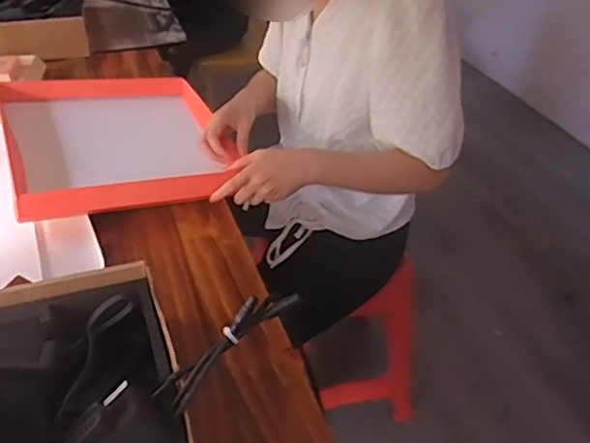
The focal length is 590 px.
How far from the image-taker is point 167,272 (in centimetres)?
72.4

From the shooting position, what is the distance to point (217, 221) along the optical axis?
2.689 feet

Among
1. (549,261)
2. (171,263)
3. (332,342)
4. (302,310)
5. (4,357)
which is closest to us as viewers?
(4,357)

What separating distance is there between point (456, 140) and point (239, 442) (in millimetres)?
522

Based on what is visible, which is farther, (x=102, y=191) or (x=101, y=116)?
(x=101, y=116)

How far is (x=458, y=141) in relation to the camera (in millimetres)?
846

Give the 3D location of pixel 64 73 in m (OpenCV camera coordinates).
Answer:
(-0.482, -0.310, 1.224)

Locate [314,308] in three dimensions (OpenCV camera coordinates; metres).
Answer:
(0.040, 0.173, 1.169)

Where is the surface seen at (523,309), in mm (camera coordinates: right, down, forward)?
(686, 262, 1757)

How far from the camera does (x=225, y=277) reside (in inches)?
28.37

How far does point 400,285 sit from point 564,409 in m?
0.680

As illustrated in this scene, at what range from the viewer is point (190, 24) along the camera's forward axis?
217.9 cm

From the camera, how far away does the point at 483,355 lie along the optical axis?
1.610 meters

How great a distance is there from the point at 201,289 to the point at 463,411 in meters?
1.001

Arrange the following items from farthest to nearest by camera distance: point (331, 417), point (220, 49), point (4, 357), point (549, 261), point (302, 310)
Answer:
point (220, 49) → point (549, 261) → point (331, 417) → point (302, 310) → point (4, 357)

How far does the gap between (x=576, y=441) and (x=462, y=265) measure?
0.589 m

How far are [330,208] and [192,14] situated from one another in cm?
142.6

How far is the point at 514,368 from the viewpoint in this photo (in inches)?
62.56

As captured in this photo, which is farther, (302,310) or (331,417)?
(331,417)

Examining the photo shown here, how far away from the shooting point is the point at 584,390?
5.124 ft

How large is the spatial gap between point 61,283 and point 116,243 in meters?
0.174

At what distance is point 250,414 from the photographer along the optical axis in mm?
570
